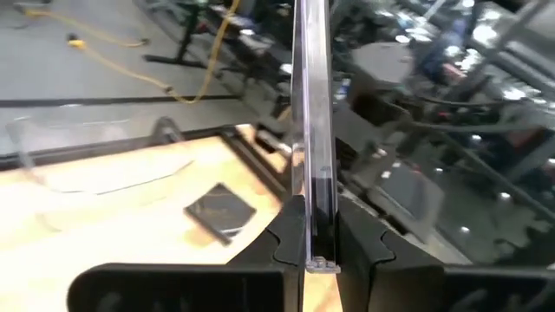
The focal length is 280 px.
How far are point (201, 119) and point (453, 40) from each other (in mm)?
2808

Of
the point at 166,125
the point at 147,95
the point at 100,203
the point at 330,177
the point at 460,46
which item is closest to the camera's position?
the point at 330,177

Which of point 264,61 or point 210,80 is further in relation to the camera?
point 210,80

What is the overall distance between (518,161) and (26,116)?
4.289 metres

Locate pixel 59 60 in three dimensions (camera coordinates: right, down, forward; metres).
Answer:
(-1.847, -0.830, 2.325)

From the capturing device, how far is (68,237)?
17.41 inches

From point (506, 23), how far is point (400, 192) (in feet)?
9.515

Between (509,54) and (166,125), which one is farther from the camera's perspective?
(509,54)

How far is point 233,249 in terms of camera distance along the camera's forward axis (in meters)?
0.598

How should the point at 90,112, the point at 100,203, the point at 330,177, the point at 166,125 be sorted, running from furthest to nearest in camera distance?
the point at 90,112 → the point at 166,125 → the point at 100,203 → the point at 330,177

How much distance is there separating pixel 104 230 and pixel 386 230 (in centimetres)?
53.7

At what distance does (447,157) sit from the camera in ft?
10.570

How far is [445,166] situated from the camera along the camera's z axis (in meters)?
3.243

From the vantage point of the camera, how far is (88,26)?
2.998m

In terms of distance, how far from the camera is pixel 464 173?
3172 millimetres

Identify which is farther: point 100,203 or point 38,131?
point 38,131

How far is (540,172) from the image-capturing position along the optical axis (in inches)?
113.22

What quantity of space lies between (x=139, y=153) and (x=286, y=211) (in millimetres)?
663

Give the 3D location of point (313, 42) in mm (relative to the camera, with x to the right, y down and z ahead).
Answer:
(12, -41, 98)

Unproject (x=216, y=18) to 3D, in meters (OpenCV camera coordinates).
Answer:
(-0.566, -1.253, 2.485)

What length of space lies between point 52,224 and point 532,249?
12.488ft

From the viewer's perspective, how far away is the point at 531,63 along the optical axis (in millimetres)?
2800

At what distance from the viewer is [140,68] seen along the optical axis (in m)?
2.897
